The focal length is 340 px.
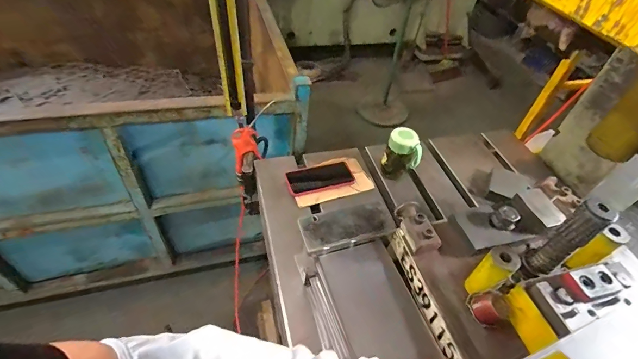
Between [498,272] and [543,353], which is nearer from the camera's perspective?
[543,353]

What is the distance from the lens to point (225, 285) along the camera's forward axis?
173.2 cm

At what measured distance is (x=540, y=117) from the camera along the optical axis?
1146mm

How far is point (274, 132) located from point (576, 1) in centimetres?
114.5

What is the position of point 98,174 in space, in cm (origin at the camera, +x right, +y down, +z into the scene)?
(-72.5, -1.7, 112.4)

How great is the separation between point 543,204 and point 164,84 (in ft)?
6.638

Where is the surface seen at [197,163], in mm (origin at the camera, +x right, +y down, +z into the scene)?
(-456, -60, 1282)

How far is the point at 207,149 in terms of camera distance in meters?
1.226

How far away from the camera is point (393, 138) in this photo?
801 millimetres

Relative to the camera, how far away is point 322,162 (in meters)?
0.899

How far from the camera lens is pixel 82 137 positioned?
99.2 cm

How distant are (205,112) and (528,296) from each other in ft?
3.007

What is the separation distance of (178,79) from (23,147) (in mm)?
1180

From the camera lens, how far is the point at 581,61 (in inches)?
39.40

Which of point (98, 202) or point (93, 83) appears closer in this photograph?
point (98, 202)

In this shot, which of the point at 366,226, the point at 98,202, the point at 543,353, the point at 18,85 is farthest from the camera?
the point at 18,85

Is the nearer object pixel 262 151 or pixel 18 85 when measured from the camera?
pixel 262 151

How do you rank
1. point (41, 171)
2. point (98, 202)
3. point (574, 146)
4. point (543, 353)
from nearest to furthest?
point (543, 353)
point (574, 146)
point (41, 171)
point (98, 202)

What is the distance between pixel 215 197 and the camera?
4.377 ft

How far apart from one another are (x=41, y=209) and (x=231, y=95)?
2.849 feet

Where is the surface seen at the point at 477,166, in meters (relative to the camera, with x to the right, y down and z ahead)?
(0.432, -0.035, 0.932)

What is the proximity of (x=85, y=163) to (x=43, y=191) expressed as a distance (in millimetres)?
205

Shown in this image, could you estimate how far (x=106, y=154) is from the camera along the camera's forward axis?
106.9cm
